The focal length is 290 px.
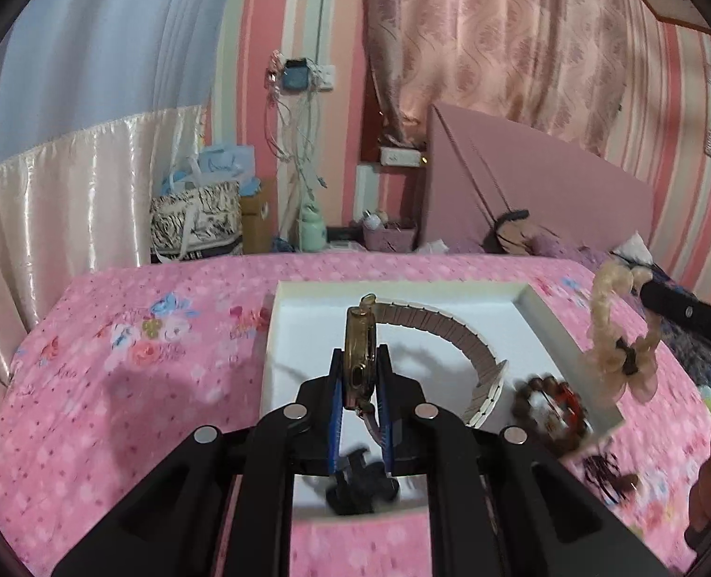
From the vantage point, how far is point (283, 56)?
0.715 m

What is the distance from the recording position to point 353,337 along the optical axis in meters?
0.107

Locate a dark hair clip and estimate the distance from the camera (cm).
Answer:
[359,488], 14.4 cm

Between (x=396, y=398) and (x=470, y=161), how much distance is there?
1050 mm

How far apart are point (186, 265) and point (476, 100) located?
1.116 metres

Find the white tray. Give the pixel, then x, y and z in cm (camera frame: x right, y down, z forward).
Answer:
[535,314], at (23.9, 3.5, 33.2)

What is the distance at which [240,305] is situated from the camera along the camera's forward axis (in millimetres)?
322

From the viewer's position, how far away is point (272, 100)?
2.640ft

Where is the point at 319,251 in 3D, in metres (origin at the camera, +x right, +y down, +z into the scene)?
(-0.131, -0.136, 1.049)

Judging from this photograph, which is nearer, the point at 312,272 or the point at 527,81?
the point at 312,272

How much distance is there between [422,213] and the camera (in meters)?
1.009

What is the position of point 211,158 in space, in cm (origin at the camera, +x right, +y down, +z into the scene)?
(-47.7, -42.9, 81.0)

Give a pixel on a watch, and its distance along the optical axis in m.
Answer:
[359,343], 0.105 m

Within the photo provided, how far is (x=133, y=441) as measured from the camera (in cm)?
16.5

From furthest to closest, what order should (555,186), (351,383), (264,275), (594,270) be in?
(555,186) > (594,270) > (264,275) > (351,383)

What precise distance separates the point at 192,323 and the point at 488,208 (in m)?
1.065

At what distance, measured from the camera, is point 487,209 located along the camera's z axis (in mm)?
1017

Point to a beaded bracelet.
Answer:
(552,408)

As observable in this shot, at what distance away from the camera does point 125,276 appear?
0.341 metres

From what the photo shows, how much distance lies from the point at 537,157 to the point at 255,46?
3.850 feet

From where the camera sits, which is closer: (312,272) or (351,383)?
(351,383)

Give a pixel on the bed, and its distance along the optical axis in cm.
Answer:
(123, 362), 22.0 cm
